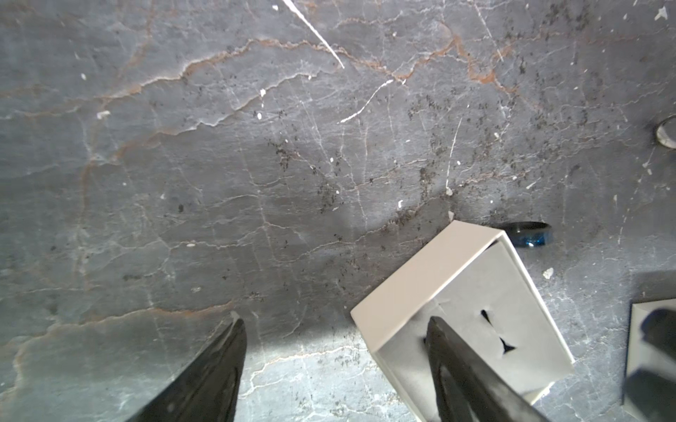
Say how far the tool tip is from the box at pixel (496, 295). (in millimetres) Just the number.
66

